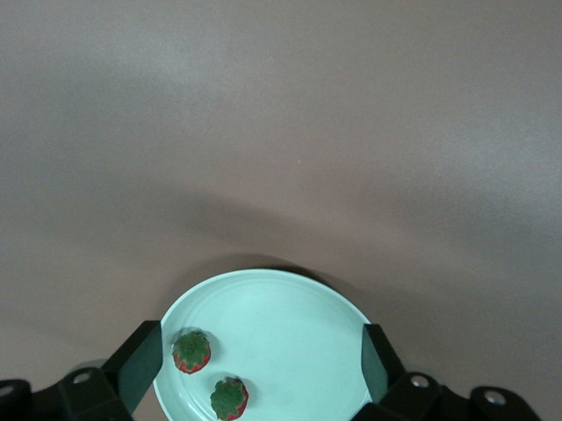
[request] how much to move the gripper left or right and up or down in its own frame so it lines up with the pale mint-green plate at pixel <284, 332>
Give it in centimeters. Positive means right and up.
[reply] (1, -5)
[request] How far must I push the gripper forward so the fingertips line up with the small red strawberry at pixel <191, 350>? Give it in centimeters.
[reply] 11
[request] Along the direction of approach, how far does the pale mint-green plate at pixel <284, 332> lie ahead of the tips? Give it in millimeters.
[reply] 118
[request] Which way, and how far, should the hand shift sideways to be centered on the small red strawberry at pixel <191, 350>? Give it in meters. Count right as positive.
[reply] -0.07
